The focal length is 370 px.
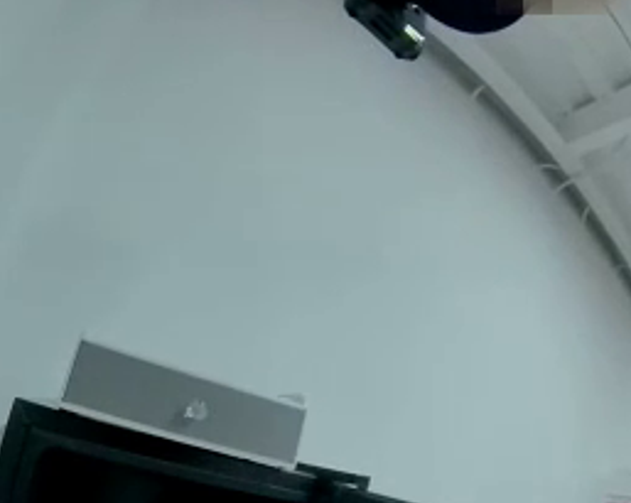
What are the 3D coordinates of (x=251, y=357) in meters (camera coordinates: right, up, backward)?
(-0.124, -0.209, -0.714)

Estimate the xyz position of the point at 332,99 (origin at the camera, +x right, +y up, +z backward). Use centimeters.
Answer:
(6.1, 45.8, -115.7)

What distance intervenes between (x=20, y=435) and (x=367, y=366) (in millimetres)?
775

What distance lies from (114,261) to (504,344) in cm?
126.4

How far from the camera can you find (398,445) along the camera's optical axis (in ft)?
2.85

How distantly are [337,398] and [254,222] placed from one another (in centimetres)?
44.2

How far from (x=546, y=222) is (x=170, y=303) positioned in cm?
181.9

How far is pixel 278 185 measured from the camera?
913mm

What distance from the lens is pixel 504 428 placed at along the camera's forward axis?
115.9cm

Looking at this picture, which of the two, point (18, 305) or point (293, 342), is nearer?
point (18, 305)

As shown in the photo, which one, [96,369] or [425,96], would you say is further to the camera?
[425,96]

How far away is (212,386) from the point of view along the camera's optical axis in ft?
1.07

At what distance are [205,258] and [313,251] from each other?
0.898 feet

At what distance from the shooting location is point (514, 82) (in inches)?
68.42

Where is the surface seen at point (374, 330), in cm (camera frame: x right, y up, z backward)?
(15.1, -19.1, -93.3)

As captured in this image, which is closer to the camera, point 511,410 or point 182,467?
point 182,467

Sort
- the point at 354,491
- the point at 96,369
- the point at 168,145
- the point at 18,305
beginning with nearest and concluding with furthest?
the point at 96,369, the point at 354,491, the point at 18,305, the point at 168,145

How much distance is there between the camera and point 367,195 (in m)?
1.08

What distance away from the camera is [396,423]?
88.6 centimetres

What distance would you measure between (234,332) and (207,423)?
40.8 cm

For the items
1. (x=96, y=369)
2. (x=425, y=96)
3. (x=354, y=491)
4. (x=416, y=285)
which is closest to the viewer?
(x=96, y=369)

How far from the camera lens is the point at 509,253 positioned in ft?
4.83

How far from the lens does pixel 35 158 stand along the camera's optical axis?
59.2 centimetres
